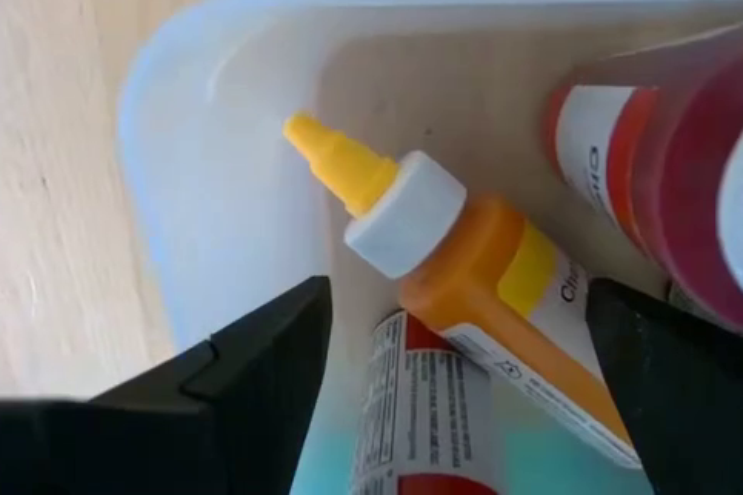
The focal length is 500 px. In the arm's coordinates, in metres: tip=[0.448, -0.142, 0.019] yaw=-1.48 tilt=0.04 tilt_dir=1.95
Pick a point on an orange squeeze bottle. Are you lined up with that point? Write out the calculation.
Orange squeeze bottle: pixel (465, 263)
Where the gripper would land: (466, 300)
Error right in the image ~ -0.002 m
Error up in the image ~ 0.014 m
Image right, in the arm's axes = (cos(yaw), sin(yaw)) = (cos(-1.48), sin(-1.48)) = (0.091, -0.996)
Image up, in the arm's axes = (-sin(yaw), cos(yaw)) = (0.996, 0.091)
Move = error right * image right + error up * image up = -0.002 * (0.091, -0.996) + 0.014 * (0.996, 0.091) = (0.014, 0.003) m
New position = tip + move = (0.448, -0.142) + (0.014, 0.003) = (0.462, -0.139) m
Distance to move = sqrt(0.014**2 + 0.003**2) = 0.014 m
Lined up (within 0.02 m)? 0.014 < 0.02, so yes
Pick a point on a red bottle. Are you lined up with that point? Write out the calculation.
Red bottle: pixel (697, 142)
Where the gripper would land: (466, 300)
Error right in the image ~ 0.022 m
Error up in the image ~ 0.044 m
Image right, in the arm's axes = (cos(yaw), sin(yaw)) = (cos(-1.48), sin(-1.48)) = (0.091, -0.996)
Image up, in the arm's axes = (-sin(yaw), cos(yaw)) = (0.996, 0.091)
Move = error right * image right + error up * image up = 0.022 * (0.091, -0.996) + 0.044 * (0.996, 0.091) = (0.046, -0.018) m
New position = tip + move = (0.448, -0.142) + (0.046, -0.018) = (0.494, -0.160) m
Distance to move = sqrt(0.046**2 + (-0.018)**2) = 0.049 m
Lined up (within 0.02 m)? 0.049 >= 0.02, so no
